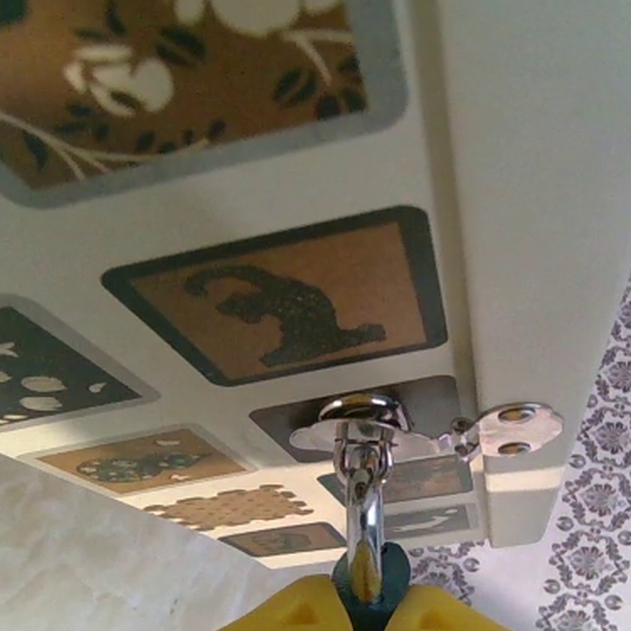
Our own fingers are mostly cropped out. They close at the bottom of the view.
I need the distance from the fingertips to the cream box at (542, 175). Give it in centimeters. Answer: 6.6
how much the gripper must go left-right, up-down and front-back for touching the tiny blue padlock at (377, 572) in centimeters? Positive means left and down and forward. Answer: (-0.1, -1.2, -0.3)
